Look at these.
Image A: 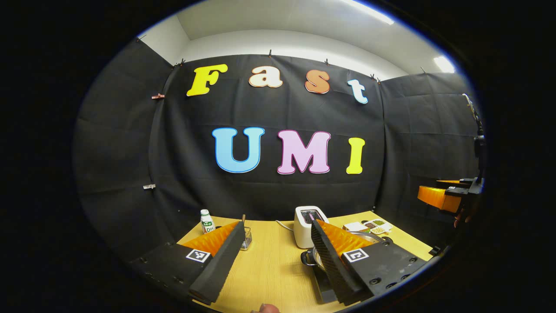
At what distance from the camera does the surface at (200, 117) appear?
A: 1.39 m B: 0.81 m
B
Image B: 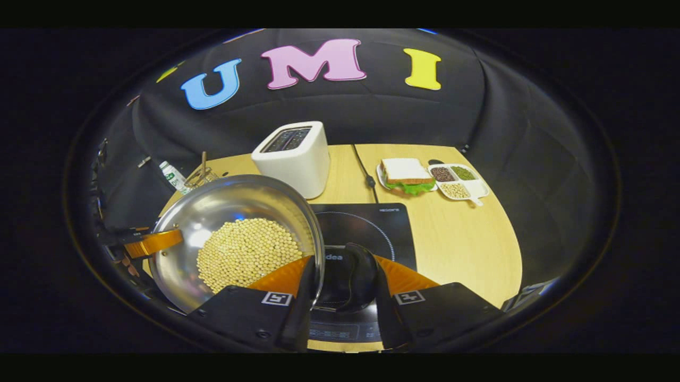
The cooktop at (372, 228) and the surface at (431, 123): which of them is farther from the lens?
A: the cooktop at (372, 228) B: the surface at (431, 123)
B
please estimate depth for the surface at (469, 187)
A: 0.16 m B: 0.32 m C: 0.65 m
B
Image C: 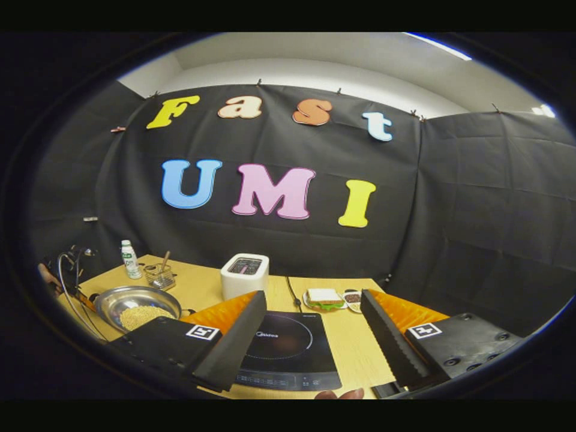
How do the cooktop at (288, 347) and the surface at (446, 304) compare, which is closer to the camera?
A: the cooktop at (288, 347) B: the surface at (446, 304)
A
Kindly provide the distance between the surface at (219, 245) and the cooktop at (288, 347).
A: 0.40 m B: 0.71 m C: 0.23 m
B
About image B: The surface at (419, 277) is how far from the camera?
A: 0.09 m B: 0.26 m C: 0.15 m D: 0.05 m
A
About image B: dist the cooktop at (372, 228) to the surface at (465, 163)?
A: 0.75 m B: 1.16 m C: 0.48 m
C
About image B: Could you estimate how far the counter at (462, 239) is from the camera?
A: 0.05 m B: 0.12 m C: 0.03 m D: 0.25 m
D
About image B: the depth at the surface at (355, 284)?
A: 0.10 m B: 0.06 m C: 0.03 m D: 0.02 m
A
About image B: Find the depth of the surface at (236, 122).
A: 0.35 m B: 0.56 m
B
